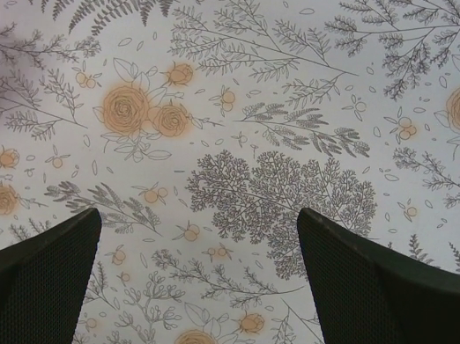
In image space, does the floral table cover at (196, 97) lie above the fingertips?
yes
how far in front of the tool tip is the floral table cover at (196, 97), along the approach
15.2 centimetres
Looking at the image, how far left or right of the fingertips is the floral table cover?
left: 0.4 centimetres
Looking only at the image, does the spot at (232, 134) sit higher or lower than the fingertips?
higher
